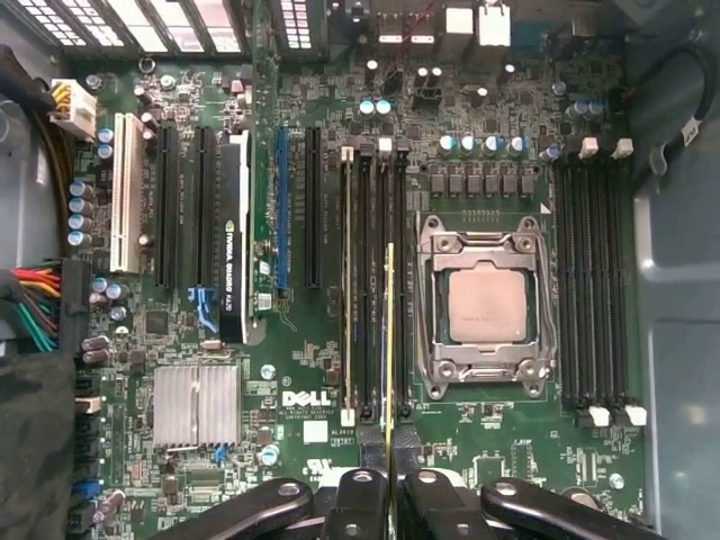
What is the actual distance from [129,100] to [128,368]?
0.498ft

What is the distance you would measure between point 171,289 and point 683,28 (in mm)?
293

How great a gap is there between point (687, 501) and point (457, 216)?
0.188 m

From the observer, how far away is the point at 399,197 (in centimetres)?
25.1

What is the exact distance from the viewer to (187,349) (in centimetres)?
24.6

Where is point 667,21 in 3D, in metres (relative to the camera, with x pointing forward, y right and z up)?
(0.214, 0.150, 0.123)

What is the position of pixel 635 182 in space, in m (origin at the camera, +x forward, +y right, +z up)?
(0.260, 0.163, 0.055)

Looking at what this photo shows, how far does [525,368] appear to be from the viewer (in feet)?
0.806

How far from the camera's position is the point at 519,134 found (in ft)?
0.855

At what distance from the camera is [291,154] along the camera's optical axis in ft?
0.835

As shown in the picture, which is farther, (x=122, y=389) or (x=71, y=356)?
(x=122, y=389)

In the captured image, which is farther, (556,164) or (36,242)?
(556,164)

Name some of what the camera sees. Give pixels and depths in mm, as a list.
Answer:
- black graphics card (230, 236): 181 mm

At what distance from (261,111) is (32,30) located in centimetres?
14.0

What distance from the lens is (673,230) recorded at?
235 mm

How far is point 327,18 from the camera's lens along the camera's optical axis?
23.7 cm

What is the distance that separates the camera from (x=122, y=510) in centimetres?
23.9

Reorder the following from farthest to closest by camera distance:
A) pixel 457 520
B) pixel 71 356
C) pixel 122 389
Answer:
pixel 122 389 > pixel 71 356 > pixel 457 520
